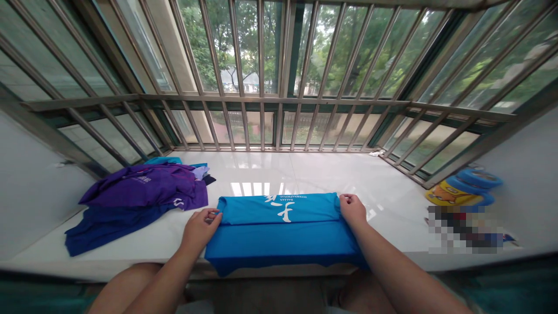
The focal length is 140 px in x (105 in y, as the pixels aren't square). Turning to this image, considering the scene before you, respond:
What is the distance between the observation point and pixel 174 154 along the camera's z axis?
36.49 inches

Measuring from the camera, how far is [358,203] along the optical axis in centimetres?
48.1

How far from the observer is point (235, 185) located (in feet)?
4.098

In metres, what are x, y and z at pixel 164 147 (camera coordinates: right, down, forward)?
(-0.728, -0.045, 0.887)

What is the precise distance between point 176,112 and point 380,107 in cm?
249.6

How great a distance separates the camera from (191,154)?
929 millimetres

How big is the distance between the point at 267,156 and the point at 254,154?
0.313ft

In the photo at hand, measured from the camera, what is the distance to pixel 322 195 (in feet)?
1.927

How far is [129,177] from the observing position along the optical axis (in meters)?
0.498

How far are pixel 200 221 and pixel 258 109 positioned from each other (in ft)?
2.371

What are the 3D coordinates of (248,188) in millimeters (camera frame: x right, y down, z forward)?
(-257, 450, 1293)

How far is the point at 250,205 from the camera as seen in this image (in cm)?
52.5

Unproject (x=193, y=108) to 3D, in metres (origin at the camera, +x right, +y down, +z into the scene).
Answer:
(-0.476, -0.343, 0.792)

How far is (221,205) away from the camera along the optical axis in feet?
1.737

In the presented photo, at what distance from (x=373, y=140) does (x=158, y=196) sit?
1316 mm

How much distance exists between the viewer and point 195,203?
538 millimetres
